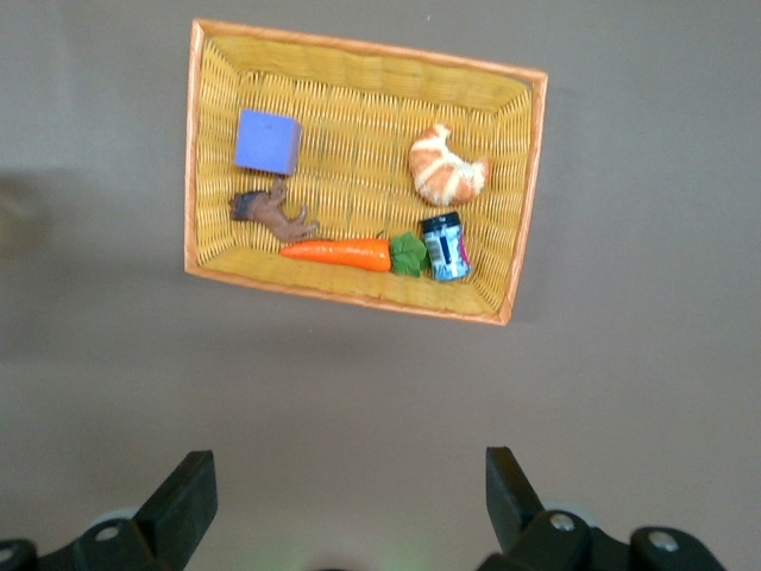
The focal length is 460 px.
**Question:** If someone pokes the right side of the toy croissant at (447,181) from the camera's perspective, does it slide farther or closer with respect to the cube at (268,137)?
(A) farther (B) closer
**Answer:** B

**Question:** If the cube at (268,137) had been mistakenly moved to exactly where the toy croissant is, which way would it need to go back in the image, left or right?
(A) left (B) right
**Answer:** A

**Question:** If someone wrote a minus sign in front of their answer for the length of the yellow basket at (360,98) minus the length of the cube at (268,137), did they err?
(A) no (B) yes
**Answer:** B

